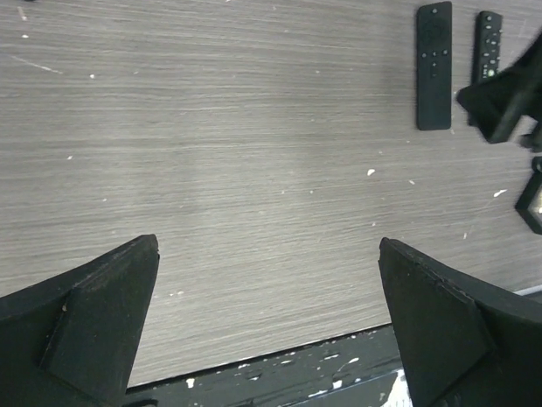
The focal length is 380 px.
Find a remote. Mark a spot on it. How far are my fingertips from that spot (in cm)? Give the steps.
Where the fingertips would meet: pixel (266, 244), depth: about 14.9 cm
Remote: pixel (433, 13), depth: about 45.7 cm
Ahead = object depth - fingertip depth = 45.7 - 14.9 = 30.8 cm
Right of the fingertips: about 19.6 cm
Down from the fingertips: about -24.3 cm
Distance = sqrt(ahead^2 + right^2 + down^2) = sqrt(30.8^2 + 19.6^2 + (-24.3)^2) = 43.9 cm
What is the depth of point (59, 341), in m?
0.081
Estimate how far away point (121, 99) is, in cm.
33.6
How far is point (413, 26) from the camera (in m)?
0.464
